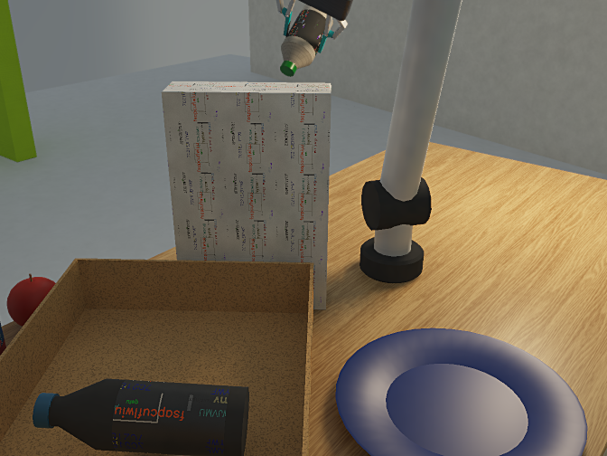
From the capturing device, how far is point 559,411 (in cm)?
62.7

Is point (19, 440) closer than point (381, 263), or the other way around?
point (19, 440)

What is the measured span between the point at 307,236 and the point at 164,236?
1.96 metres

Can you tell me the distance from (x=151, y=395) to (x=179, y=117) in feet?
1.06

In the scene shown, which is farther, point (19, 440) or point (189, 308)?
point (189, 308)

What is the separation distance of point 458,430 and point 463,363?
0.11 metres

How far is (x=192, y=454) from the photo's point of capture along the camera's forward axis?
539 mm

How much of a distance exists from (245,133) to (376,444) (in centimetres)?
36.5

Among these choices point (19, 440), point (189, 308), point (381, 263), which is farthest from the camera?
point (381, 263)

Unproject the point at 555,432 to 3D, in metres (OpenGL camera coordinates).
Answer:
(0.244, -0.197, -0.602)

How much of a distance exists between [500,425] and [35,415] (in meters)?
0.44

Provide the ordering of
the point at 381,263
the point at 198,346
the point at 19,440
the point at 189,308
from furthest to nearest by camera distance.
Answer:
the point at 381,263
the point at 189,308
the point at 198,346
the point at 19,440

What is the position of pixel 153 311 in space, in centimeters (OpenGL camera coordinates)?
(-19.4, -10.8, -80.5)

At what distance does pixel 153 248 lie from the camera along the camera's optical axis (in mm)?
2536

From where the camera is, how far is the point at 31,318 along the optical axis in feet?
2.17

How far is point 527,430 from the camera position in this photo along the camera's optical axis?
2.015ft

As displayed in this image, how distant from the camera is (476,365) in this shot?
70.4cm

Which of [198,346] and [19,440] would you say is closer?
[19,440]

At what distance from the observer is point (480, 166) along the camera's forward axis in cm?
132.1

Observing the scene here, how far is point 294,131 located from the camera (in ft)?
2.34

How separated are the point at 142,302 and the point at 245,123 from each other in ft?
0.90

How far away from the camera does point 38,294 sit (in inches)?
29.43

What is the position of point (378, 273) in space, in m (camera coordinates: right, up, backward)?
(0.106, -0.064, -0.875)
